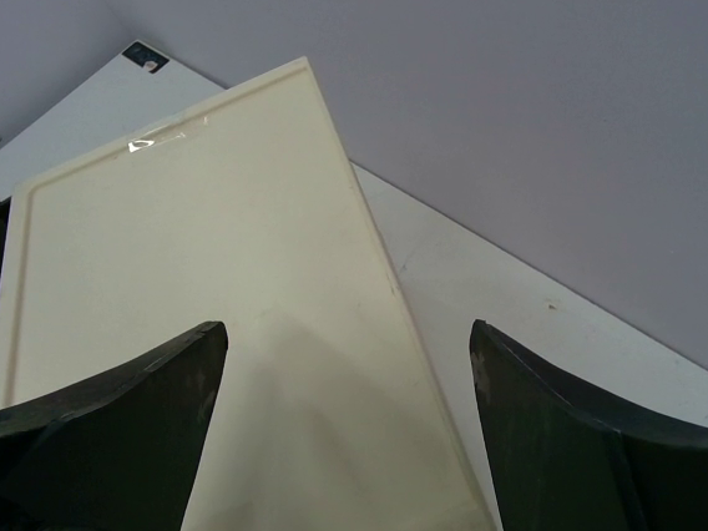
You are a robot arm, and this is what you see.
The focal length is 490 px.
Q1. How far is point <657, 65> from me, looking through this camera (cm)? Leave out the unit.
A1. 21.4

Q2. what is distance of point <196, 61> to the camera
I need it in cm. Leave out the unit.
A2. 68.6

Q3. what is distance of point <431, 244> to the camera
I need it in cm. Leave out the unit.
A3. 45.9

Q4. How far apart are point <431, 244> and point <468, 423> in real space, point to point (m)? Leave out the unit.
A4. 0.167

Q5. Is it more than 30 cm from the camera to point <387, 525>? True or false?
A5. False

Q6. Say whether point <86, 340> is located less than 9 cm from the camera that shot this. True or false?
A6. False

